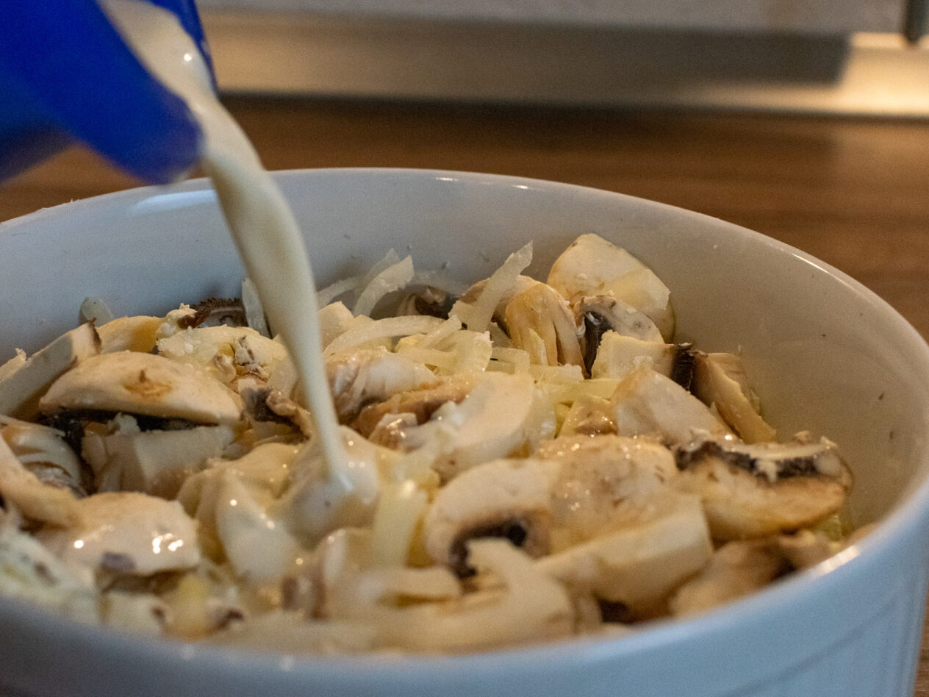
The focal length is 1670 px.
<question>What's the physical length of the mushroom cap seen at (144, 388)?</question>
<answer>The longest visible dimension of the mushroom cap seen at (144, 388) is 3.5 cm.</answer>
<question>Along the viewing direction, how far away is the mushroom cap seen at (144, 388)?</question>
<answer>The distance from the camera to the mushroom cap seen at (144, 388) is 31.7 cm.</answer>
